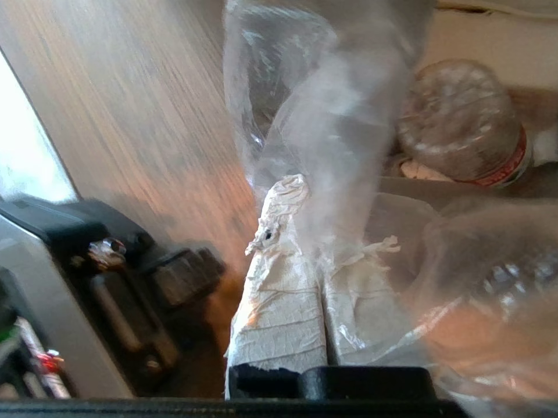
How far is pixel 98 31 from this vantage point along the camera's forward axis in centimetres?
66.5

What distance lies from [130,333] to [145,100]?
1.348 feet

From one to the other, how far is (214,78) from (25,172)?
1.694 feet

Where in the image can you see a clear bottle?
[458, 122]

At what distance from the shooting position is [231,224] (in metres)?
0.606

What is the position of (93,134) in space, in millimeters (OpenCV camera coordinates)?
(-350, -140, 697)

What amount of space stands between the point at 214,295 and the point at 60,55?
1.816 ft

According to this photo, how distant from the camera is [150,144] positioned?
65.6 cm

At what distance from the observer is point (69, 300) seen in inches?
16.06

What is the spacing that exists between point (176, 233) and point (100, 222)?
0.174 metres

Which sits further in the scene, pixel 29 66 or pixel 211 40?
pixel 29 66

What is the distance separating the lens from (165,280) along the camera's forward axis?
0.499 m

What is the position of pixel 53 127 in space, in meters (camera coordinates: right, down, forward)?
(-0.452, -0.164, 0.739)

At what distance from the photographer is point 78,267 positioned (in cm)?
42.3

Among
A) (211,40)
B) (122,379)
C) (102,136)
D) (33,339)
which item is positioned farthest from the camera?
(102,136)

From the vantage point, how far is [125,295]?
0.439 m

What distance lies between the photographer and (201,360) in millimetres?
542

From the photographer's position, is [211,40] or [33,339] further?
[211,40]
